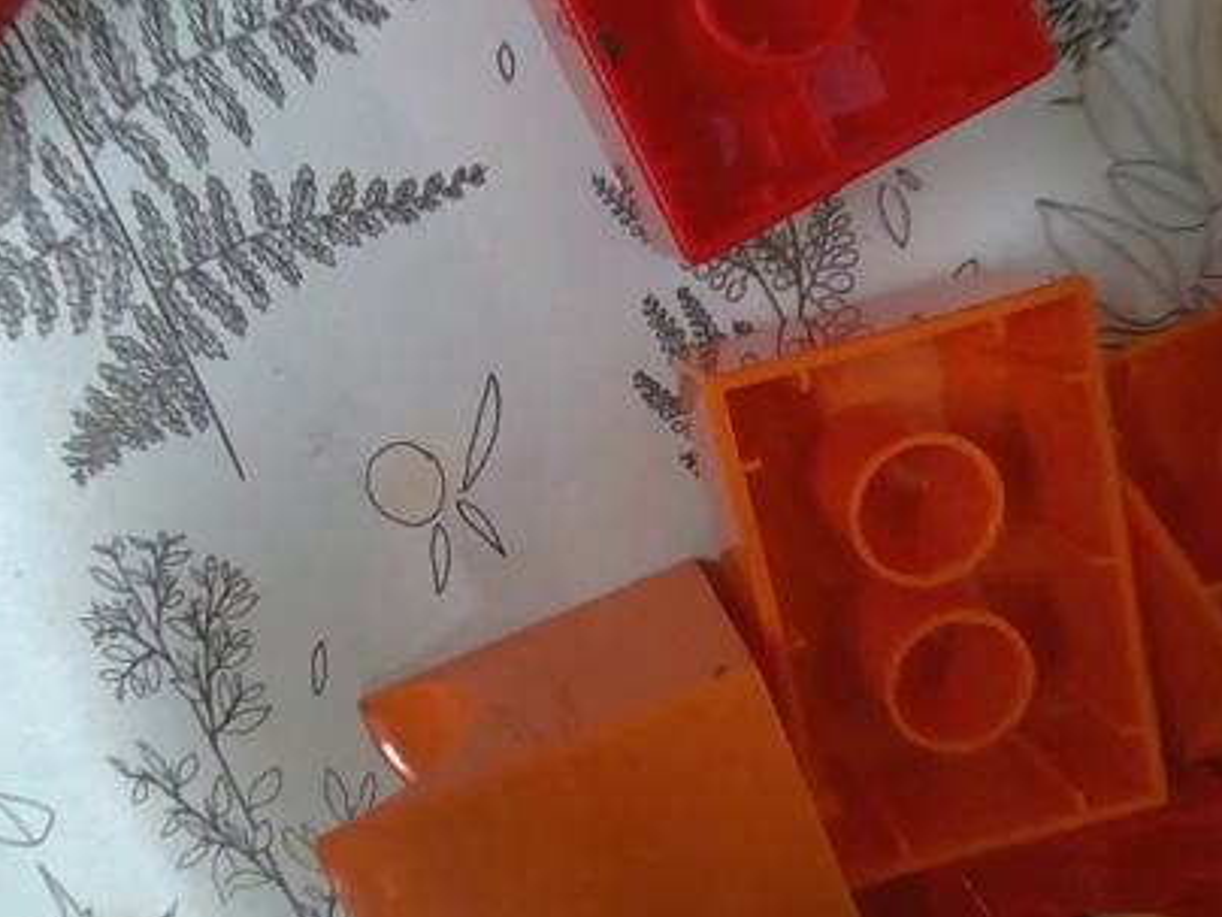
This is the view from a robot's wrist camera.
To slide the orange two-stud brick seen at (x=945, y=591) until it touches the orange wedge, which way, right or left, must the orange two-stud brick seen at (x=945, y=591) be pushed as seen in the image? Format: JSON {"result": "left"}
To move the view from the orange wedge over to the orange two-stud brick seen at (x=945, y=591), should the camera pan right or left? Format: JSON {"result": "right"}
